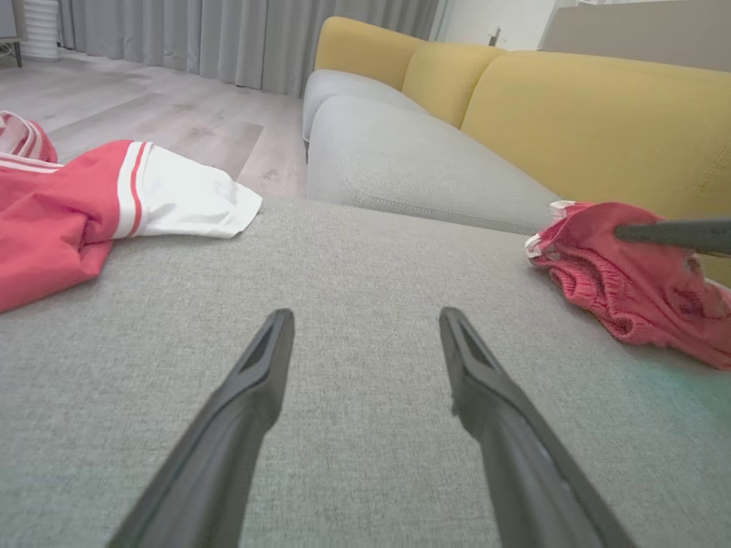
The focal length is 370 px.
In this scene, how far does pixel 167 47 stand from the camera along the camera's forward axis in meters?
3.164

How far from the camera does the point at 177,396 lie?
167 mm

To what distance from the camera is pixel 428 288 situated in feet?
0.955

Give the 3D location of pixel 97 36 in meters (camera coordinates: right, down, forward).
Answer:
(-2.209, -1.966, 3.036)

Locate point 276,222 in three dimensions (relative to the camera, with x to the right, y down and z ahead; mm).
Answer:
(-80, -46, 337)

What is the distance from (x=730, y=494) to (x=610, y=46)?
1535 millimetres

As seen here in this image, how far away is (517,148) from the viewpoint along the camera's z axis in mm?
1183

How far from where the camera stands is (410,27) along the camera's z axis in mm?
3325

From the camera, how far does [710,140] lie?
63.3cm

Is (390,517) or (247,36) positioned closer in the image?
(390,517)

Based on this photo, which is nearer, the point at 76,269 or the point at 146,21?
the point at 76,269

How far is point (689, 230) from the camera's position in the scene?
0.251 m

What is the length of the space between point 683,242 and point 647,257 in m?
0.033

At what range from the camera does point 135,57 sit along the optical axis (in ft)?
10.368

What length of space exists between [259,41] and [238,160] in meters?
2.190

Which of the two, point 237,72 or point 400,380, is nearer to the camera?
point 400,380

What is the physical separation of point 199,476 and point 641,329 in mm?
317
